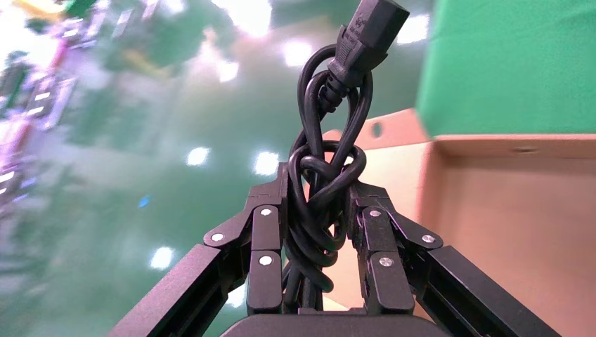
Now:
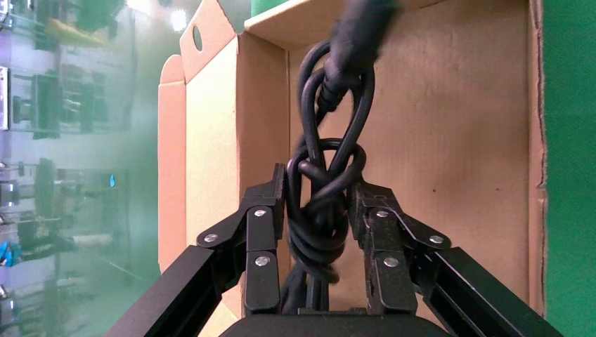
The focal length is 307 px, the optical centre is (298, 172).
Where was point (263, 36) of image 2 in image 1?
[444, 147]
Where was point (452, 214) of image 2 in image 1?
[573, 289]
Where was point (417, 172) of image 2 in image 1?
[546, 256]
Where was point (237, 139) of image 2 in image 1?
[417, 206]
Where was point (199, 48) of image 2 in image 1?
[377, 136]
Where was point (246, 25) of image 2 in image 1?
[437, 138]
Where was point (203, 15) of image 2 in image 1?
[394, 118]
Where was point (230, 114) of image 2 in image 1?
[410, 188]
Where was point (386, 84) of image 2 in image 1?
[526, 196]
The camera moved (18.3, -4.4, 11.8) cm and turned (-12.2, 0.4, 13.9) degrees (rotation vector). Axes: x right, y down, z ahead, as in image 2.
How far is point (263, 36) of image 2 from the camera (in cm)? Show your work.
In image 1: (444, 147)
Lens distortion: small
Corrected for the turn = (444, 147) rotated by (12.2, -0.4, -13.9) degrees = (430, 43)
Disparity in x = 430 - 263 = 167 px
Pixels from centre = 430 - 298 = 132 px
Depth = (focal length * move right - pixels from centre * move ahead) / disparity = (307 * 18.3 - 132 * 11.8) / 167 = (5618.1 - 1557.6) / 167 = 4060.5 / 167 = 24.3 cm
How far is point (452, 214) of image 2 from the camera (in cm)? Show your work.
In image 1: (573, 289)
Lens distortion: small
Corrected for the turn = (573, 289) rotated by (12.2, -0.4, -13.9) degrees = (572, 154)
Disparity in x = 572 - 452 = 120 px
Pixels from centre = 572 - 298 = 274 px
Depth = (focal length * move right - pixels from centre * move ahead) / disparity = (307 * 18.3 - 274 * 11.8) / 120 = (5618.1 - 3233.2) / 120 = 2384.9 / 120 = 19.9 cm
